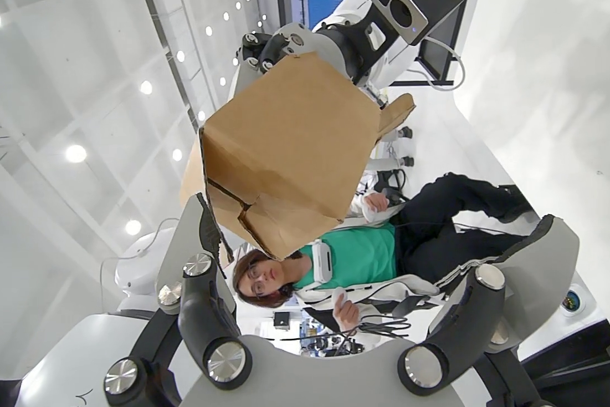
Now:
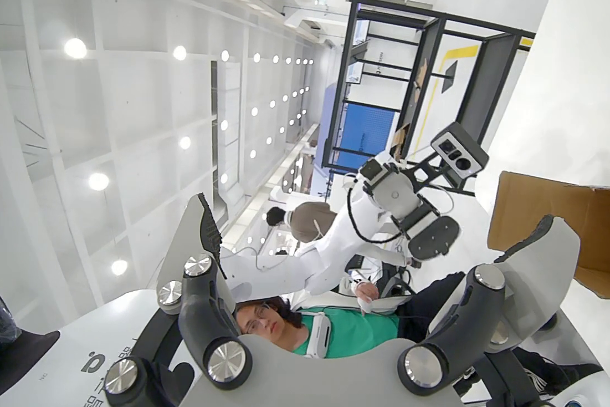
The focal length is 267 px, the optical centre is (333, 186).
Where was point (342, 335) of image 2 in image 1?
[343, 255]
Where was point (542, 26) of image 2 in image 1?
out of view
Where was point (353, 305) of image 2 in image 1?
[353, 229]
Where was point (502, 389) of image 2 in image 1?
on the gripper
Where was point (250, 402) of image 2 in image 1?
on the gripper
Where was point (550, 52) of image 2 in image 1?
out of view
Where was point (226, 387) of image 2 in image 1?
on the gripper
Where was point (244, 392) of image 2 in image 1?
on the gripper
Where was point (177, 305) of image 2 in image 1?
on the gripper
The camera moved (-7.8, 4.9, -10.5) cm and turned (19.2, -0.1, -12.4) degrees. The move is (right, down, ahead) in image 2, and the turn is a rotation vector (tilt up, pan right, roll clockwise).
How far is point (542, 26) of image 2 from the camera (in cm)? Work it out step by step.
In image 1: out of view, so can't triangulate
Depth ≈ 44.1 cm
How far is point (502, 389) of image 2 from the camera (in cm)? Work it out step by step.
In image 1: it moves with the camera, so can't triangulate
Depth ≈ 7.5 cm
